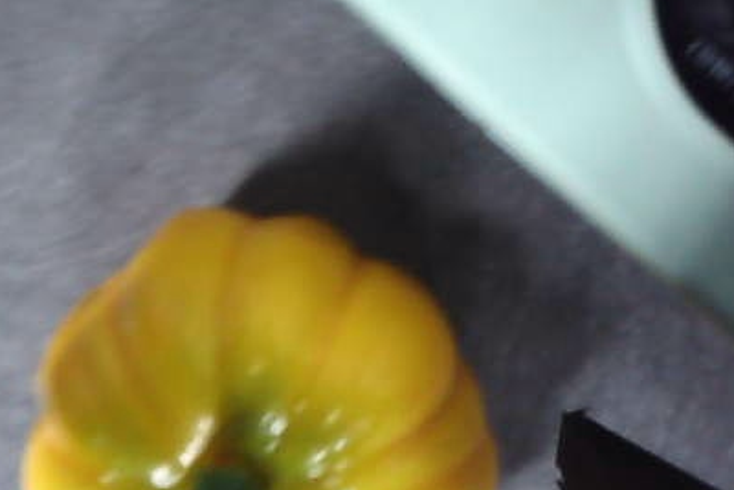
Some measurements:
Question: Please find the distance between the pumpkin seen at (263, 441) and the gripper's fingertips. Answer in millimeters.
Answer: 2

